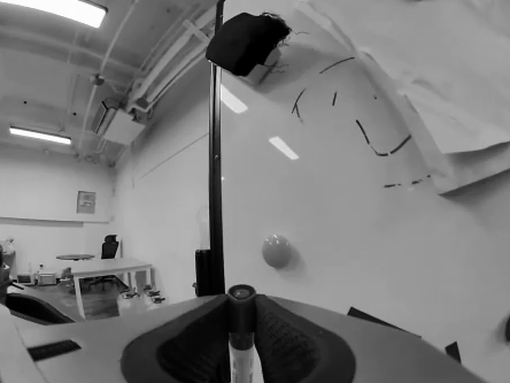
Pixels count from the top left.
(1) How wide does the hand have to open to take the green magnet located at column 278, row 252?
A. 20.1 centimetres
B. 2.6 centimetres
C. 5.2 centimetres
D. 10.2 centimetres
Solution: B
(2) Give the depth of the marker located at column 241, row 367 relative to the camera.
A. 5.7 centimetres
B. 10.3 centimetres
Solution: B
